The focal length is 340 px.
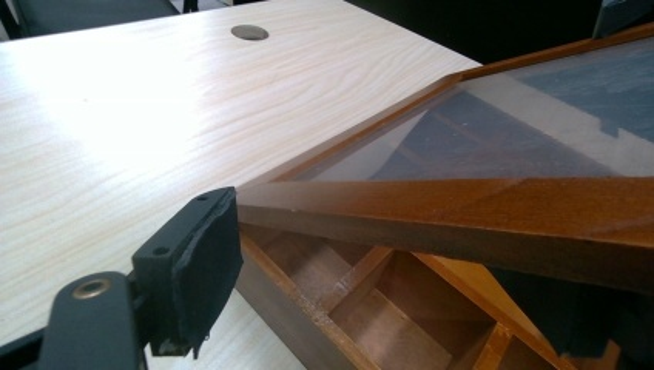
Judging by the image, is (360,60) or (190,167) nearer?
(190,167)

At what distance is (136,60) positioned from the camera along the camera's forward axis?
13.64 inches

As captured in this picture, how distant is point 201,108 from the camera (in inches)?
12.20

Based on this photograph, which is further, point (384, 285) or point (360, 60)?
point (360, 60)

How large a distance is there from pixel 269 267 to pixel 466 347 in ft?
0.407

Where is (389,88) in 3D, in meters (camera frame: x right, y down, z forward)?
(0.077, -0.116, 0.403)

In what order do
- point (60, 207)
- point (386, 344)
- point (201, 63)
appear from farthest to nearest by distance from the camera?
point (201, 63), point (60, 207), point (386, 344)

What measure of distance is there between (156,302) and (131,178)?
204 millimetres

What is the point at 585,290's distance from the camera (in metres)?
0.062

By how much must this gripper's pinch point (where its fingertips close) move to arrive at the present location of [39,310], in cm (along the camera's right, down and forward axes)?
(-15.8, 5.9, 5.8)

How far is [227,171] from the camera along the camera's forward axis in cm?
26.1

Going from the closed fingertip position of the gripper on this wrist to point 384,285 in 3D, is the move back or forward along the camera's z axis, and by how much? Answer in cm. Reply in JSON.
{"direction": "forward", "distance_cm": 9.3}

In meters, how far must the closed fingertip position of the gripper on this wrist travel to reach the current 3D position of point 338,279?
0.101

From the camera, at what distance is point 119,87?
311 millimetres

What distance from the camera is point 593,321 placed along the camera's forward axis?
6.3 centimetres

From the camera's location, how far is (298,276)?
203 mm

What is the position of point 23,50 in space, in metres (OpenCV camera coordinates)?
(-0.294, -0.131, 0.324)

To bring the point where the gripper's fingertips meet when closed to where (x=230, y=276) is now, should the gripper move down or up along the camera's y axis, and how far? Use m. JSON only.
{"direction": "down", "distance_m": 0.019}

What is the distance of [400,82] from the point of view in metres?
0.419

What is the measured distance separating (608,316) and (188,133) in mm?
287

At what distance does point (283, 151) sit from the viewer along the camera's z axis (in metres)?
0.289

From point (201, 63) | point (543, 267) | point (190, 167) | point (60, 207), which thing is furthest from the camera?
point (201, 63)

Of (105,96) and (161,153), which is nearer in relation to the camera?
(161,153)

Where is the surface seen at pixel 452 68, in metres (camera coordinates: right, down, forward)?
(0.184, -0.168, 0.481)

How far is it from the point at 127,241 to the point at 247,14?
396mm

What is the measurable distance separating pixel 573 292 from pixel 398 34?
0.545 metres

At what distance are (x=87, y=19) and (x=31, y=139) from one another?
32.14 inches
